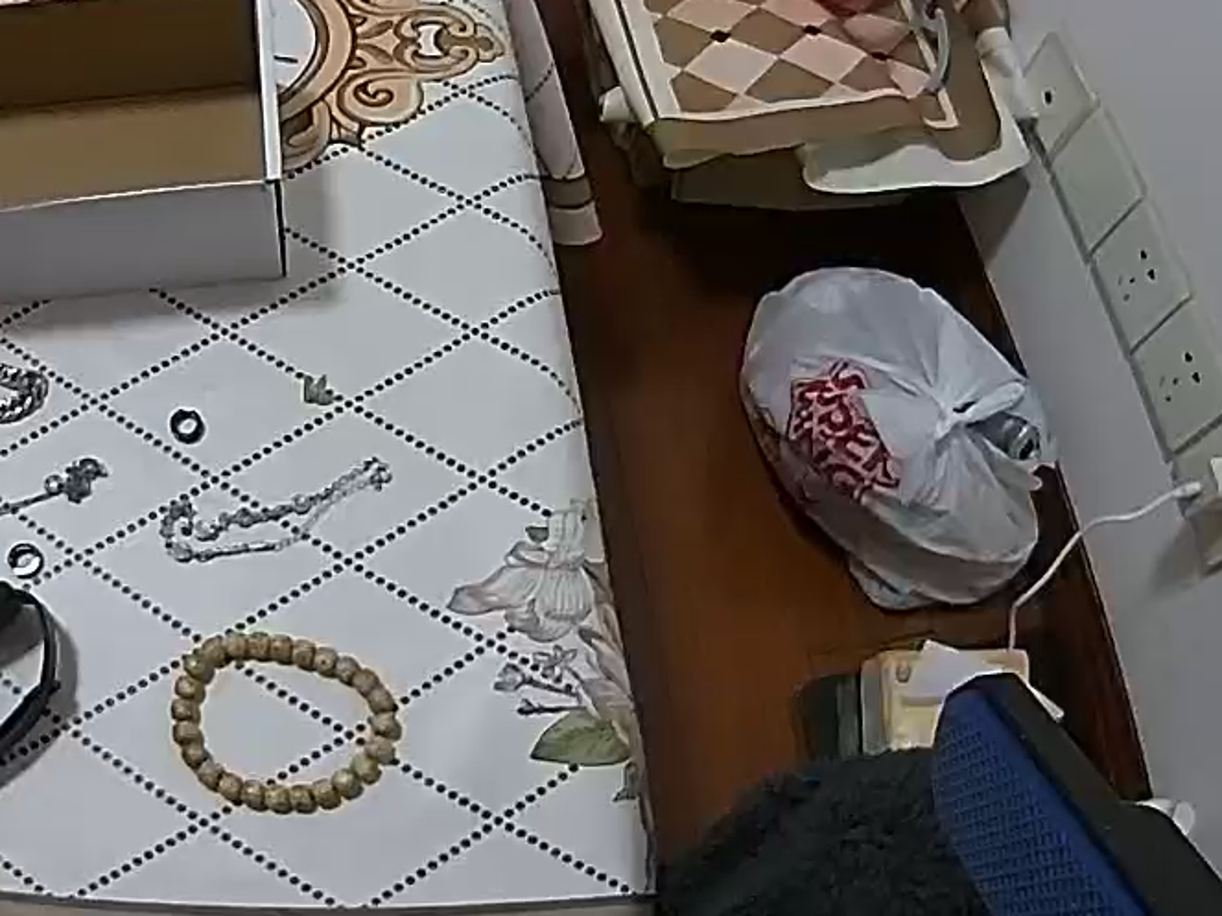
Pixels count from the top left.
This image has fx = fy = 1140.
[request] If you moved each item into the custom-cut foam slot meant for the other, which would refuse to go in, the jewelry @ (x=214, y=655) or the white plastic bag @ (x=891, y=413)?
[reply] the white plastic bag
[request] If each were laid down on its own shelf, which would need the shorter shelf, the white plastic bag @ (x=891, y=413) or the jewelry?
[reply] the jewelry
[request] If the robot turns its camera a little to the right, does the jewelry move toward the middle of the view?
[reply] no
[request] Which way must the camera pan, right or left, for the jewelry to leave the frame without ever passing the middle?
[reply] right
